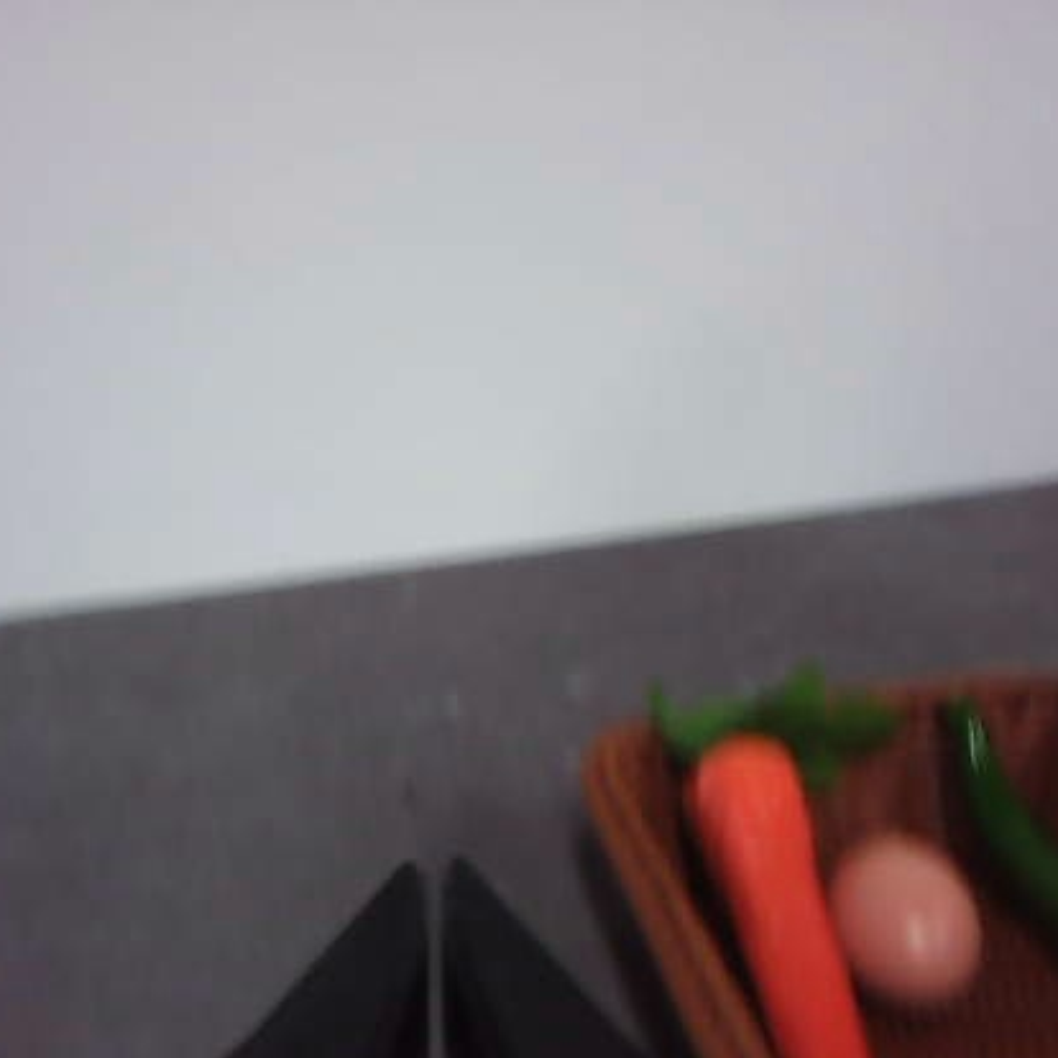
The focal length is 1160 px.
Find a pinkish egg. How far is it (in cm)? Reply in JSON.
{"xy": [903, 905], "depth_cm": 34.4}
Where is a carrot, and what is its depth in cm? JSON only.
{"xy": [742, 793], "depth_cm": 37.0}
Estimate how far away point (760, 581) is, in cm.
69.4
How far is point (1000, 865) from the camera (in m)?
0.390
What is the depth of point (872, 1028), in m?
0.348
